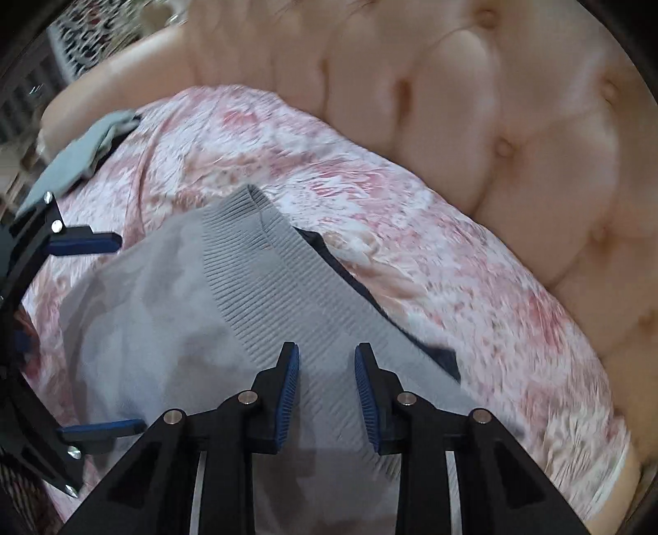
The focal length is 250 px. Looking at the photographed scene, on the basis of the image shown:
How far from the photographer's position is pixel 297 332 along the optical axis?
0.134 meters

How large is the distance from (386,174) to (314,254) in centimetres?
17.6

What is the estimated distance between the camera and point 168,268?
0.518 ft

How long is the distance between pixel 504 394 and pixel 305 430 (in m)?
0.155

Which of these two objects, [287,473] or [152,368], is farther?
[152,368]

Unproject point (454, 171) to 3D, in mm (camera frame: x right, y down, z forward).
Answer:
(143, -120, 231)

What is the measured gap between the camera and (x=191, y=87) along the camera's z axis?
18.37 inches

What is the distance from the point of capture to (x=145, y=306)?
13.8 centimetres

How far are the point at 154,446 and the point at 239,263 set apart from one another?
0.126 metres

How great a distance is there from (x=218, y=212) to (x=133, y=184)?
19.2 centimetres

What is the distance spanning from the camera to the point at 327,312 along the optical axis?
0.463 ft

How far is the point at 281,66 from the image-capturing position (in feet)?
0.961

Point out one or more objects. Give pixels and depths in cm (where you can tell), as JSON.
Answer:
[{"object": "tufted cream headboard", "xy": [535, 165]}, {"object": "pale grey sweater", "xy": [156, 309], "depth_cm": 13.8}, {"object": "pink floral bedspread", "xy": [329, 165]}, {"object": "folded teal garment", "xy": [78, 161]}]

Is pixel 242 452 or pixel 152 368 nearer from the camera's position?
pixel 242 452

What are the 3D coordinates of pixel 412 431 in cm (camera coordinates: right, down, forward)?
(2.6, 4.4, 6.1)

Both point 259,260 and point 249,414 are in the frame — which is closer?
point 249,414

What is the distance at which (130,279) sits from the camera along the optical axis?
0.490 ft

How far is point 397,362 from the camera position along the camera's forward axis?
12.7cm
